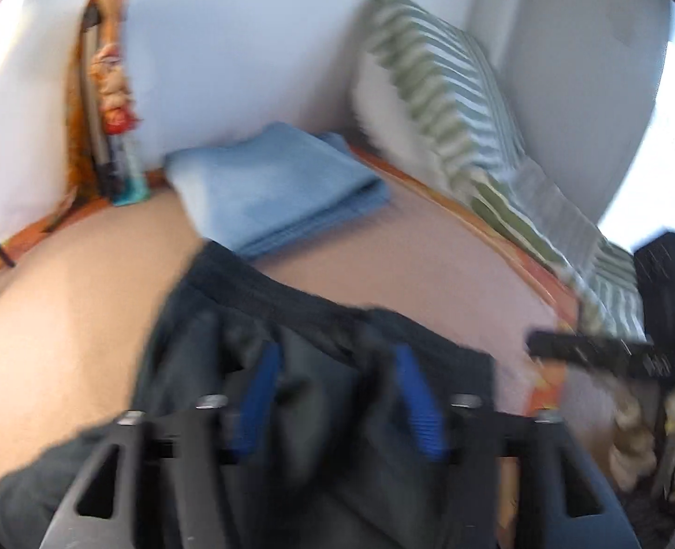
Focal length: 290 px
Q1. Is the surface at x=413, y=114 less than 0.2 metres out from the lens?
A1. No.

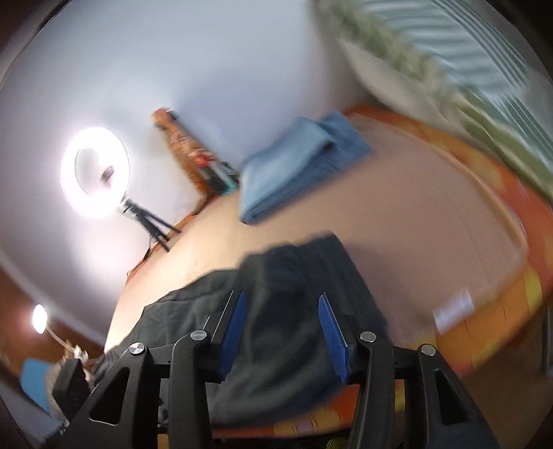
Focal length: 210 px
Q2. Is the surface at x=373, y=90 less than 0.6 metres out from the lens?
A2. Yes.

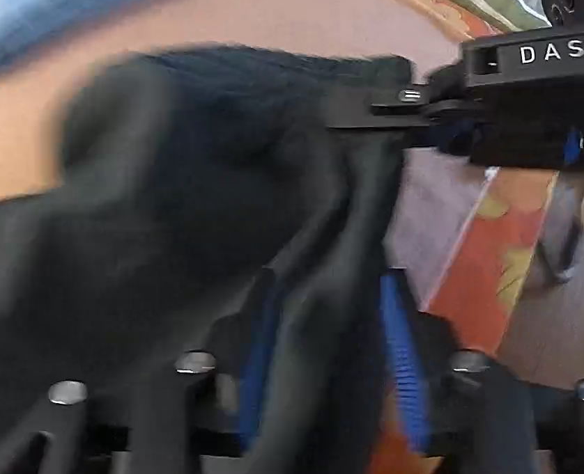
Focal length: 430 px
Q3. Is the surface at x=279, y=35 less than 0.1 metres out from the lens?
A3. No.

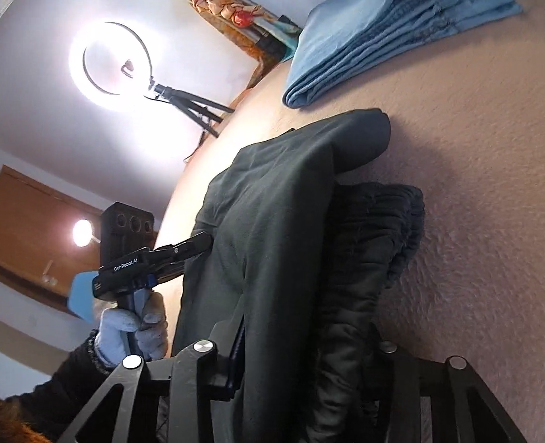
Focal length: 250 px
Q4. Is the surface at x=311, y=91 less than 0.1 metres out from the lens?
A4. No.

